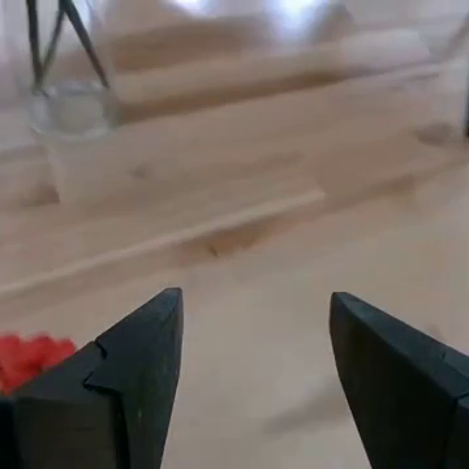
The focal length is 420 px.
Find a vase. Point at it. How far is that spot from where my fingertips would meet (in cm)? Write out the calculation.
Where the fingertips would meet: pixel (261, 311), depth: about 11.0 cm
Vase: pixel (59, 57), depth: about 28.4 cm
Ahead = object depth - fingertip depth = 28.4 - 11.0 = 17.4 cm
Right of the fingertips: about -12.1 cm
Down from the fingertips: about -14.1 cm
Total distance = sqrt(ahead^2 + right^2 + down^2) = sqrt(17.4^2 + (-12.1)^2 + (-14.1)^2) = 25.5 cm
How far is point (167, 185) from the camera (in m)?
0.251
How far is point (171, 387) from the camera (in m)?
0.090
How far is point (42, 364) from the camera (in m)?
0.192
